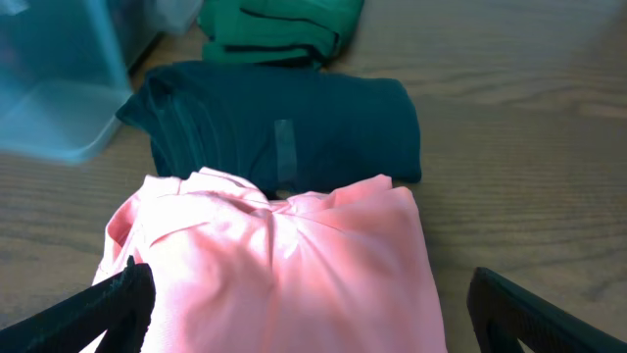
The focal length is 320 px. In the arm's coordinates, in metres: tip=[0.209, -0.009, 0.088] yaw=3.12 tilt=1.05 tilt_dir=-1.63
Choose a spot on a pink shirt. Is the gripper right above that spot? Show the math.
Pink shirt: at (285, 256)
Where the gripper would land: (301, 332)
Offset right in the image ≈ -0.009 m
Offset up in the image ≈ 0.035 m
Image right, in the arm's axes = (cos(yaw), sin(yaw)) = (cos(3.12), sin(3.12)) = (-1.000, 0.022)
Image up, in the arm's axes = (-sin(yaw), cos(yaw)) = (-0.022, -1.000)
Move = offset right × image right + offset up × image up = -0.009 × (-1.000, 0.022) + 0.035 × (-0.022, -1.000) = (0.008, -0.035) m
Goal = tip + move = (0.209, -0.009) + (0.008, -0.035) = (0.217, -0.044) m
Distance to move = √(0.008² + (-0.035)²) = 0.036 m
Lined up (within 0.02 m)? 0.036 ≥ 0.02, so no
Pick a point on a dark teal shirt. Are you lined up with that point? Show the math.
Dark teal shirt: at (285, 128)
Where the gripper would land: (301, 332)
Offset right in the image ≈ -0.014 m
Offset up in the image ≈ 0.128 m
Image right, in the arm's axes = (cos(yaw), sin(yaw)) = (cos(3.12), sin(3.12)) = (-1.000, 0.022)
Image up, in the arm's axes = (-sin(yaw), cos(yaw)) = (-0.022, -1.000)
Move = offset right × image right + offset up × image up = -0.014 × (-1.000, 0.022) + 0.128 × (-0.022, -1.000) = (0.011, -0.128) m
Goal = tip + move = (0.209, -0.009) + (0.011, -0.128) = (0.220, -0.137) m
Distance to move = √(0.011² + (-0.128)²) = 0.128 m
Lined up (within 0.02 m)? 0.128 ≥ 0.02, so no
